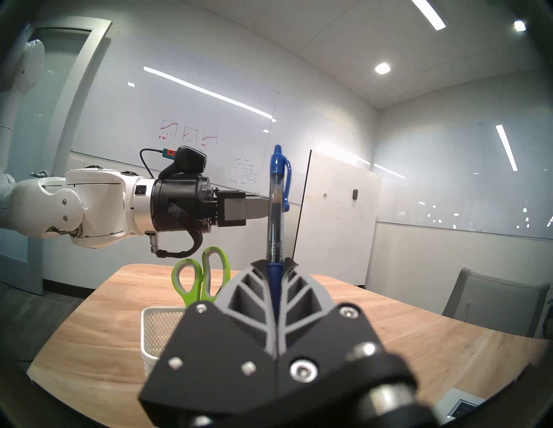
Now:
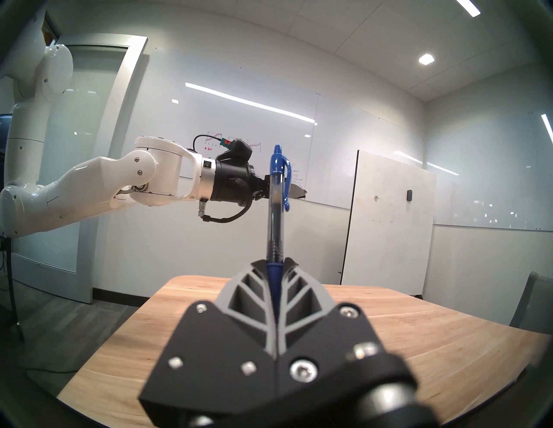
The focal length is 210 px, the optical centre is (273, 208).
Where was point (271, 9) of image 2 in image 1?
[239, 3]
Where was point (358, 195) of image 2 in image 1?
[309, 192]
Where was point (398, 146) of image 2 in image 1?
[349, 148]
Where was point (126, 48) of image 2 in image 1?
[90, 31]
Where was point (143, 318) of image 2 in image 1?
[98, 299]
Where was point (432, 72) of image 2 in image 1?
[388, 81]
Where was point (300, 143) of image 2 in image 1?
[257, 137]
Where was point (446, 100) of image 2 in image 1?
[397, 108]
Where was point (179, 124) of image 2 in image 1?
[134, 110]
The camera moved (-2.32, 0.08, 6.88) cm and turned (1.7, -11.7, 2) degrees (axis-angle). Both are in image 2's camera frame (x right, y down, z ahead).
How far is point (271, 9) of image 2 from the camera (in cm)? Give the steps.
Same point in image 1: (239, 3)
Lens distortion: too large to triangulate
Depth by eye ≈ 180.5 cm
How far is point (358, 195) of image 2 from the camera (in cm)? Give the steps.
Same point in image 1: (309, 192)
Lens distortion: small
Without the rotation = (309, 192) rotated by (-1.7, 11.7, -2) degrees = (355, 195)
Parallax in x = 355 − 358 = -3 px, too small to triangulate
Depth by eye ≈ 205.2 cm
